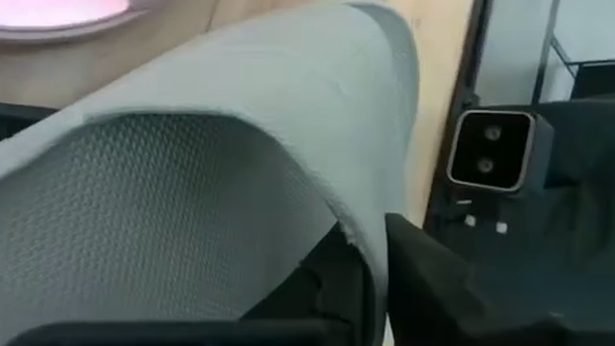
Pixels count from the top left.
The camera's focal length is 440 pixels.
The camera sees the surface at <154, 311> at a depth of 128 mm.
The distance between the camera and the surface at <78, 255> comes out to 113 mm.
In this photo, of the surface at <231, 225> and the surface at <6, 282>, the more distant one is the surface at <231, 225>.
Measured point to point, the surface at <8, 2> and the surface at <558, 48> are 2081 mm apart.
In this image, the depth of the surface at <8, 2> is roughly 106 mm.
